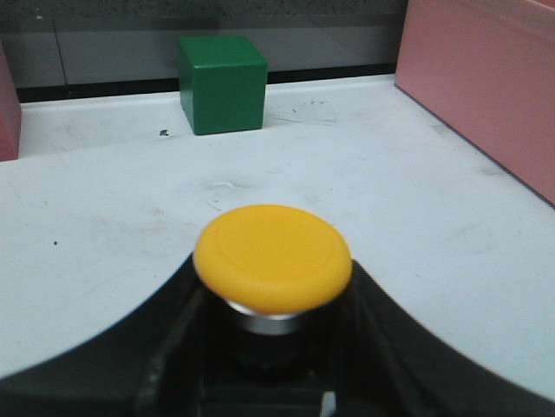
| further back: point (516, 86) or the round yellow cap at (271, 256) | point (516, 86) |
| point (447, 93) camera range (millimetres) | 317 |
| point (68, 188) distance to camera (millimetres) | 231 |
| closer one (point (474, 253), point (481, 16)) | point (474, 253) |
| measured depth of point (29, 82) (millimetres) | 299 |
